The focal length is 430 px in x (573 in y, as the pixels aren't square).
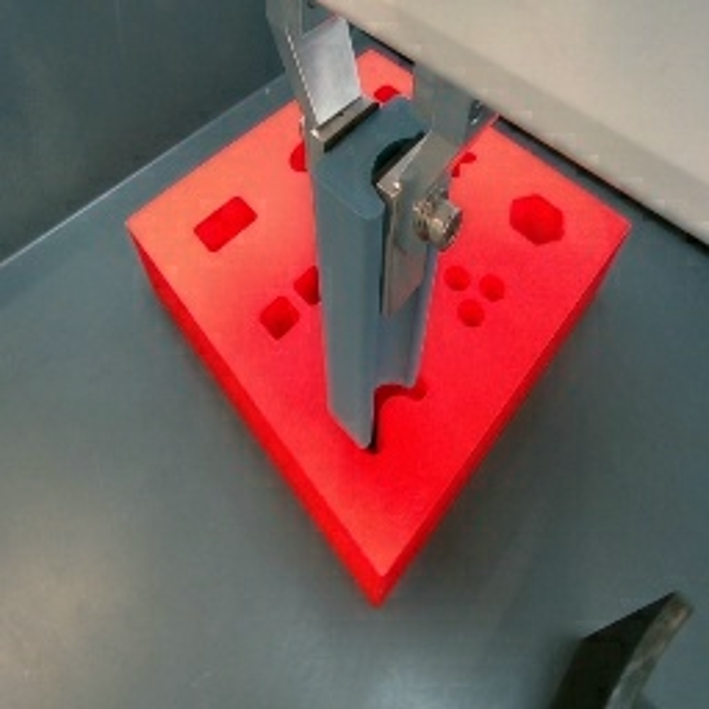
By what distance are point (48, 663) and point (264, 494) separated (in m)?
0.118

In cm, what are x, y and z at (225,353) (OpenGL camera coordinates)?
(-6.4, 0.0, -22.8)

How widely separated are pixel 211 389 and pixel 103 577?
97 mm

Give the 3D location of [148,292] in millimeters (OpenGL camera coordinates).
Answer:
(-144, 34, -313)

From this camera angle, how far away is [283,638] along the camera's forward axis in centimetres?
21.3

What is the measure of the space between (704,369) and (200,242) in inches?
12.92

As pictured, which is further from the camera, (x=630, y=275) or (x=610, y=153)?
(x=630, y=275)

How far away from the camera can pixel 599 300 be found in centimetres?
30.5

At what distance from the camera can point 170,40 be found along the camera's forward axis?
1.165 ft

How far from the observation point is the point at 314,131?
0.122m

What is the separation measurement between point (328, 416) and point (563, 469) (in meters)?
0.144

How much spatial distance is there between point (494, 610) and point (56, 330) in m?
0.309

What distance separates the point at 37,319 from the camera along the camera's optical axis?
30.3 cm

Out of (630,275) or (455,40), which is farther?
(630,275)

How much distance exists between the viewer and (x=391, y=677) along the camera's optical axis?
0.205m

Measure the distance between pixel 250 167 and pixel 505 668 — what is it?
10.55 inches

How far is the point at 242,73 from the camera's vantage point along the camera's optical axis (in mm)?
409

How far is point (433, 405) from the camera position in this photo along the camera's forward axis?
0.213 m

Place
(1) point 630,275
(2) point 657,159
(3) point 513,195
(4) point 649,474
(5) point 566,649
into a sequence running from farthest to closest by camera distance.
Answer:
(1) point 630,275
(3) point 513,195
(4) point 649,474
(5) point 566,649
(2) point 657,159

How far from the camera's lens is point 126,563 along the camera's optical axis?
0.229 metres

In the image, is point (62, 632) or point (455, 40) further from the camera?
point (62, 632)

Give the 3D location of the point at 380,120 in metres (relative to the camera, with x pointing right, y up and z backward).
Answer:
(0.010, 0.053, -0.129)

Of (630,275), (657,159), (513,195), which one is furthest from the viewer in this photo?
(630,275)
